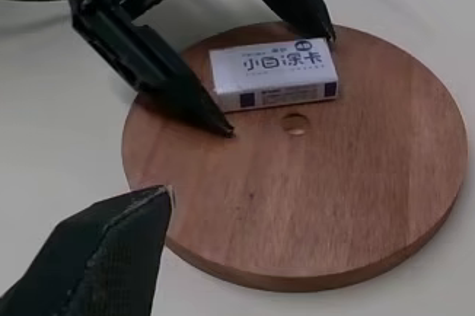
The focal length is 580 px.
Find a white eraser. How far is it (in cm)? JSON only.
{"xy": [261, 76], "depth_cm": 23.9}
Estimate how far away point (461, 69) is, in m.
0.289
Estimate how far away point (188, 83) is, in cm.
23.1
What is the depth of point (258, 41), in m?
0.272
